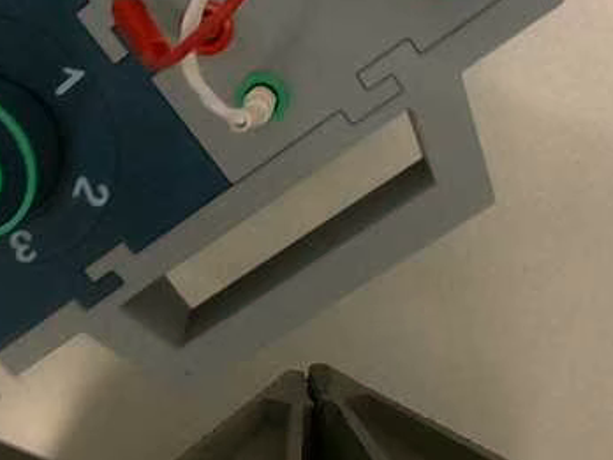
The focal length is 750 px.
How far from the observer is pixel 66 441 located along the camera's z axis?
35.0cm

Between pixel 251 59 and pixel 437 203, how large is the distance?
6.6cm

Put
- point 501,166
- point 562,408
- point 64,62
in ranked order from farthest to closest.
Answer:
point 562,408 → point 501,166 → point 64,62

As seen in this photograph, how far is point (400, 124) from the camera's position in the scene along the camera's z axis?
0.271 m

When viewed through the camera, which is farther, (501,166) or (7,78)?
(501,166)

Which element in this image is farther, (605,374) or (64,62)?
(605,374)

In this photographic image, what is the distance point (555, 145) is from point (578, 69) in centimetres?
2.9

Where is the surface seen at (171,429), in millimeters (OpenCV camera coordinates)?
(-64, 94, 346)

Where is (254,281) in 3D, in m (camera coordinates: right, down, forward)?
(-0.017, 0.016, 0.236)

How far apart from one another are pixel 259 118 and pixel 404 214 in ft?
0.165

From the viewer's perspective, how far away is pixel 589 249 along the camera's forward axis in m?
0.310

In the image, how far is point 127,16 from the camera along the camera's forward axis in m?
0.174

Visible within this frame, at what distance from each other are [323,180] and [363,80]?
81 millimetres

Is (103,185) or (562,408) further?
(562,408)

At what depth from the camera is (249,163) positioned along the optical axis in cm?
21.3

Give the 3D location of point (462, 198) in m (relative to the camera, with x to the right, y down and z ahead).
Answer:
(0.044, -0.009, 0.215)

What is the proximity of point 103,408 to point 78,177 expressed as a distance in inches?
6.46

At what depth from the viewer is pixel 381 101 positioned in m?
0.206

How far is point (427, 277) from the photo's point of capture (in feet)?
1.034

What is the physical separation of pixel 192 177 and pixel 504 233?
0.483ft

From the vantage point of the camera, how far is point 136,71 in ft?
0.670

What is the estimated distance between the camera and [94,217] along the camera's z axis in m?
0.219

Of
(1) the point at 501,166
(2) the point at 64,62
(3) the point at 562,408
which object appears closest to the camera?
(2) the point at 64,62
